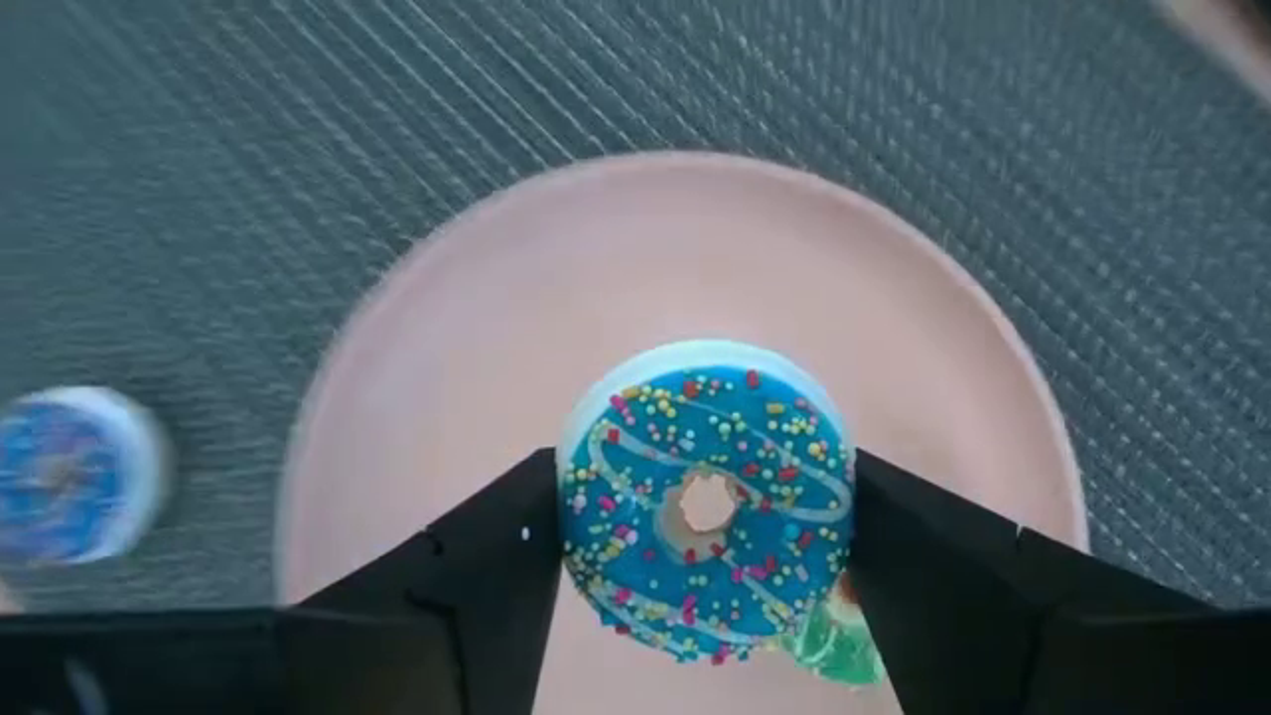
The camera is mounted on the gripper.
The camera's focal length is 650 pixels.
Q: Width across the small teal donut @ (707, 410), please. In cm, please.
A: roughly 4.1 centimeters
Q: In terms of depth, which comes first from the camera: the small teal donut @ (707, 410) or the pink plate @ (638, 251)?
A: the small teal donut
